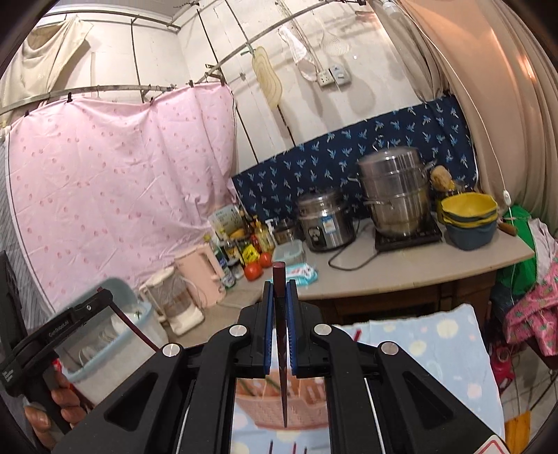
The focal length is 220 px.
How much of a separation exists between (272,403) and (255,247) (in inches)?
38.80

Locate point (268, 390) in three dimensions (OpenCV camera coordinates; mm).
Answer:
(-23, 297, 335)

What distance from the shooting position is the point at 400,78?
0.827 m

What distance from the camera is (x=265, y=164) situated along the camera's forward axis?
125.7 centimetres

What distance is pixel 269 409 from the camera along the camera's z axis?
0.279 metres

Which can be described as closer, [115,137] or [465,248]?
[465,248]

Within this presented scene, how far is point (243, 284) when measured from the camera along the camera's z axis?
100.6 centimetres

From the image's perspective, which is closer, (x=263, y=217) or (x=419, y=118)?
(x=419, y=118)

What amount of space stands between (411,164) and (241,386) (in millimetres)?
819

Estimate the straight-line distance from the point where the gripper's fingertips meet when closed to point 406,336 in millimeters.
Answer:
476

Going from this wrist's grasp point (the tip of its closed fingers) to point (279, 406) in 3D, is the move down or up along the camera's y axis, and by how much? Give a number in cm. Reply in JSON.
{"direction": "down", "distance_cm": 24.3}

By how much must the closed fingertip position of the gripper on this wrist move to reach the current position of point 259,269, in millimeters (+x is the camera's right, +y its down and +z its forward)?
(-101, 127, 890)

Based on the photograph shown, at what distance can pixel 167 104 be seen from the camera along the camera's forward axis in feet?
3.173

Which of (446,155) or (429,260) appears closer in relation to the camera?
(429,260)

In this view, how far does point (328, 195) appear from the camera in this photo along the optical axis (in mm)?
932

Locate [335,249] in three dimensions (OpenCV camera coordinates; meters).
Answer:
(0.257, 0.069, 0.987)

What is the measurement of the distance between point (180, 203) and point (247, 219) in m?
0.456

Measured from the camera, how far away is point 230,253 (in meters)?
1.155

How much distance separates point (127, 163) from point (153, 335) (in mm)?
747

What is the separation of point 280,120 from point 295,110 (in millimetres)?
119

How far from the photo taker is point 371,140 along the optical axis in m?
0.955

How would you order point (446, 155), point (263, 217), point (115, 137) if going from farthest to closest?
point (263, 217), point (446, 155), point (115, 137)

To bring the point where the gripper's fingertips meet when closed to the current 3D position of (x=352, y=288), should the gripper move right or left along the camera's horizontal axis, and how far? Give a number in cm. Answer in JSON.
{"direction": "right", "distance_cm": 23.6}

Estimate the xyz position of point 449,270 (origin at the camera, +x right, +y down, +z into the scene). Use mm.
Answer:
(529, 111, 521)

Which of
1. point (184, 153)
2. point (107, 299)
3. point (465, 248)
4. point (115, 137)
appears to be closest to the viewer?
point (107, 299)

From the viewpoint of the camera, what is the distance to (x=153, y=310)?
0.577m

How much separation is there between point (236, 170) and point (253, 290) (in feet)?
2.992
